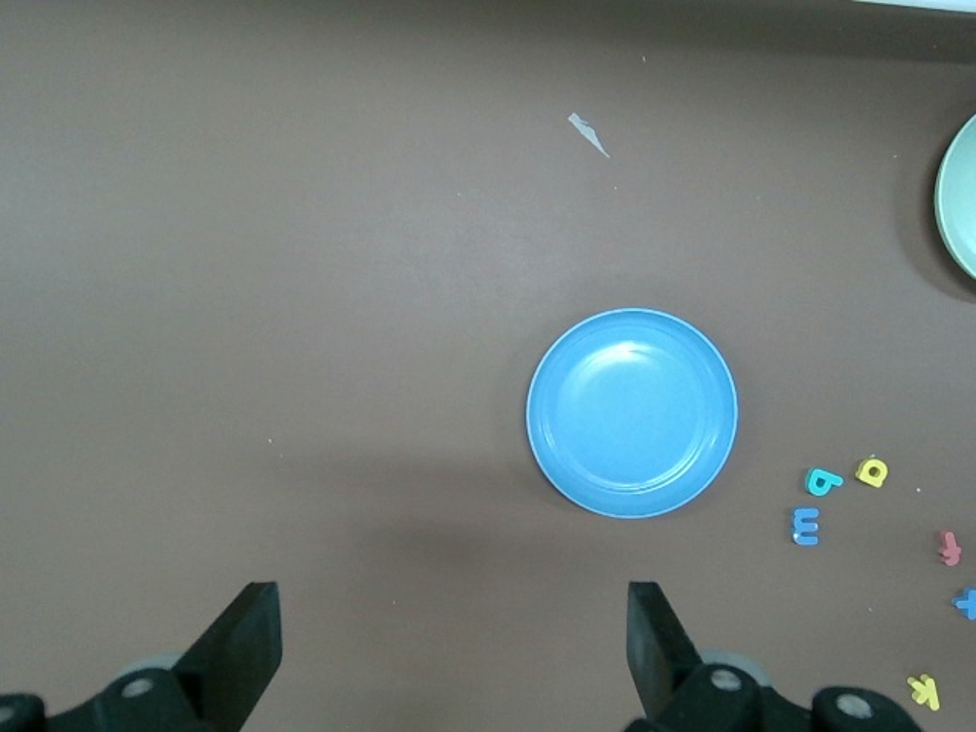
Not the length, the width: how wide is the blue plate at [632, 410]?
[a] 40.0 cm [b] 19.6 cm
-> [b] 19.6 cm
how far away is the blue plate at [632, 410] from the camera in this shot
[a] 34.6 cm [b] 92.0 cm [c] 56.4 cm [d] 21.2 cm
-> [c] 56.4 cm
